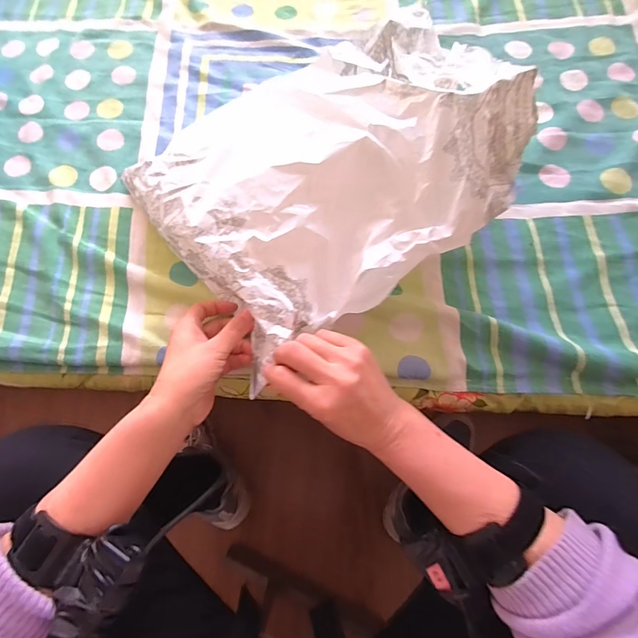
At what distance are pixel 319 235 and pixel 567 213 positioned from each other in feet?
1.037

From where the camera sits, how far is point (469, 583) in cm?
32.2

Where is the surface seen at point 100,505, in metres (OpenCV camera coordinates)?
(-0.165, 0.139, 0.283)

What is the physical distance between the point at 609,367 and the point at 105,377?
20.76 inches

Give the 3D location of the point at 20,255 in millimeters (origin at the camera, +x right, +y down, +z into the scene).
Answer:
(-358, -76, 424)

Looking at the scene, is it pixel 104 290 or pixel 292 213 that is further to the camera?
pixel 104 290

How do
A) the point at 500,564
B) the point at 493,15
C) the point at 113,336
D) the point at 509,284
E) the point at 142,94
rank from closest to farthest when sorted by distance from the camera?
the point at 500,564 → the point at 113,336 → the point at 509,284 → the point at 142,94 → the point at 493,15

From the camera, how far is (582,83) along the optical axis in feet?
1.731

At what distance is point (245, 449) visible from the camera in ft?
2.702

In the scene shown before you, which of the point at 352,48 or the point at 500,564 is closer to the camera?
the point at 500,564

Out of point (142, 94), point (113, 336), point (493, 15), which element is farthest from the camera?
point (493, 15)

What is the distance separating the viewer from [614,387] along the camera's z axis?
0.426 m

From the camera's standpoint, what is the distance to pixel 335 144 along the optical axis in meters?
0.348

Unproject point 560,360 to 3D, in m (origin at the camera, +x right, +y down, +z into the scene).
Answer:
(0.244, 0.041, 0.422)

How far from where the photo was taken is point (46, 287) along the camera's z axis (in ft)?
1.352

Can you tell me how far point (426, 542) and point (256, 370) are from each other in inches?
7.78

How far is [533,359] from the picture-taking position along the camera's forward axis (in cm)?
42.1

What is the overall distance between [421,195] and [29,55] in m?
0.628

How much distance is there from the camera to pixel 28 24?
0.534 metres

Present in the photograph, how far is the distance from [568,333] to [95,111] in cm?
65.0

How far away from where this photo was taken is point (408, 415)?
341mm

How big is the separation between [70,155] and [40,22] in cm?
28.1

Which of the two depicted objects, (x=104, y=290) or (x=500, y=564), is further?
(x=104, y=290)
